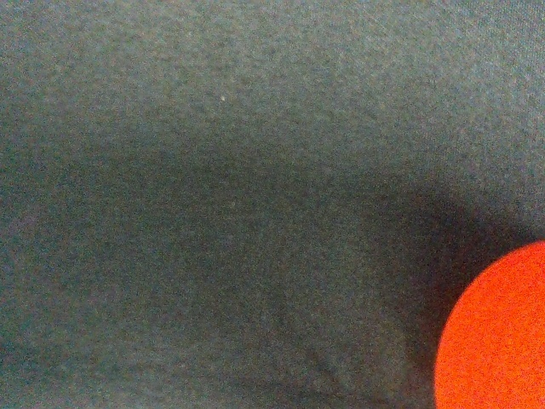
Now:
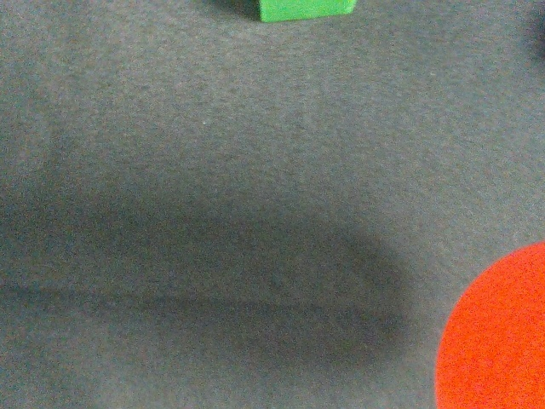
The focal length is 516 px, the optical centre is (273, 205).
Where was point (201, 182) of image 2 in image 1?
[211, 190]
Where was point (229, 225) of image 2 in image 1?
[249, 259]
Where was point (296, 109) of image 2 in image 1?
[367, 90]
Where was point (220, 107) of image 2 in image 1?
[250, 78]
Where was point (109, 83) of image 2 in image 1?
[83, 28]
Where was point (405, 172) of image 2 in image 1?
[528, 200]
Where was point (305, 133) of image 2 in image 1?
[377, 128]
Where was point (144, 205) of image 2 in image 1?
[121, 219]
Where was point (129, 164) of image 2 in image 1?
[104, 154]
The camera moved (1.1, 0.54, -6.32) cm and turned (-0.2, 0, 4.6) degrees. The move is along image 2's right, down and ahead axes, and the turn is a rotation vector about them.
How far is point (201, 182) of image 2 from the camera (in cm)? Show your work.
Match in image 1: (211, 190)
Lens distortion: small
Without the rotation = (211, 190) rotated by (0.2, 0, -4.6) degrees = (210, 193)
Parallax in y = 193 - 182 = 11 px
Pixels from centre = 193 - 205 = -12 px
Depth = (focal length × move down - pixels from centre × move ahead) / parallax = (516 × 0.54 - (-12) × (-6.32)) / 11 = (278.64 - 75.84) / 11 = 202.8 / 11 = 18.4 cm
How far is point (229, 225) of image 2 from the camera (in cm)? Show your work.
Match in image 1: (249, 259)
Lens distortion: small
Without the rotation = (249, 259) rotated by (0.2, 0, -4.6) degrees = (253, 259)
Parallax in y = 259 - 225 = 34 px
Pixels from centre = 259 - 205 = 54 px
Depth = (focal length × move down - pixels from centre × move ahead) / parallax = (516 × 0.54 - 54 × (-6.32)) / 34 = (278.64 - (-341.28)) / 34 = 619.92 / 34 = 18.2 cm
